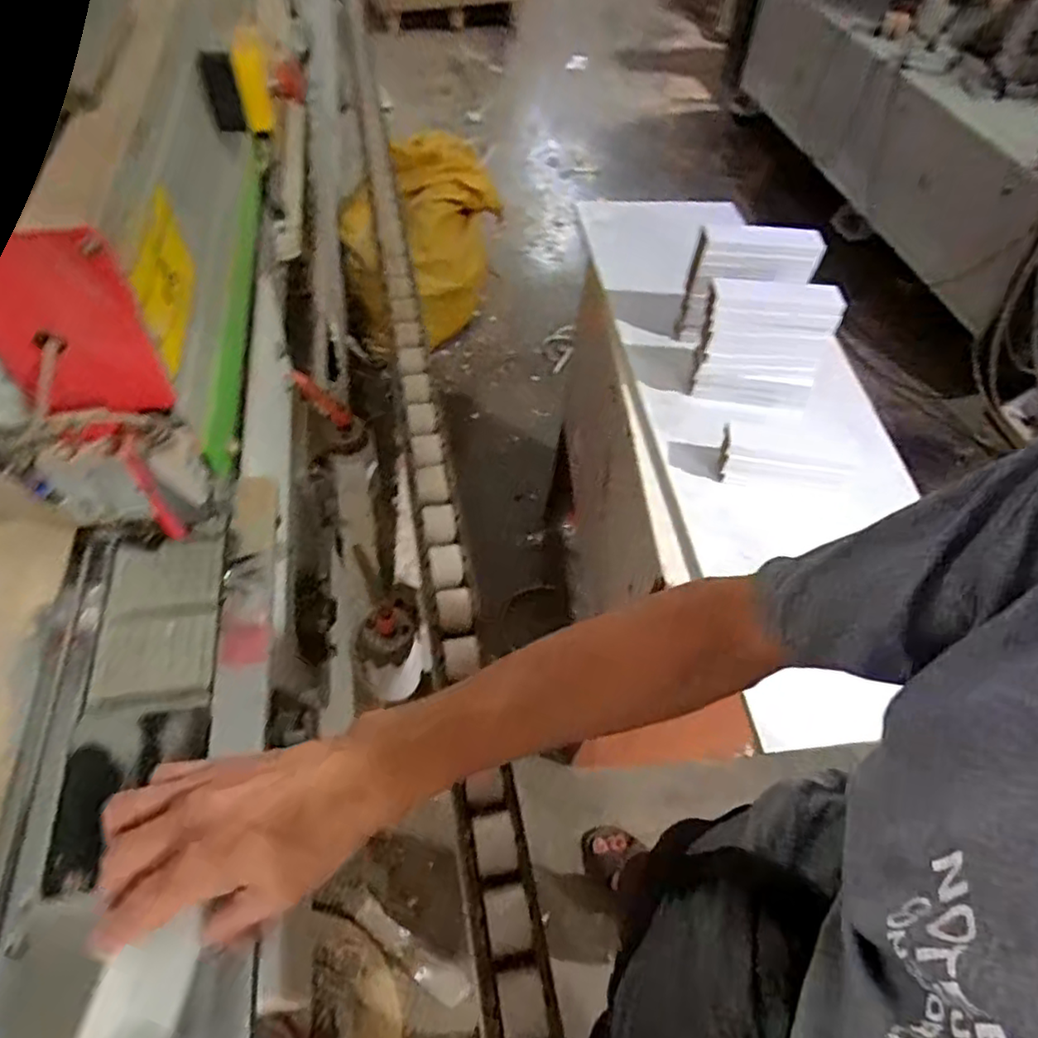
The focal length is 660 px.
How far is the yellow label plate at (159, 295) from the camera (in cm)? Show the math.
Endpoints: (159, 187), (173, 379)
Real span ≈ 12.6 cm
Apparent span = √((173 − 159)² + (379 − 187)²) = 193 px
Distance = focal length × real span / apparent span = 660 × 12.6 / 193 = 43.1 cm
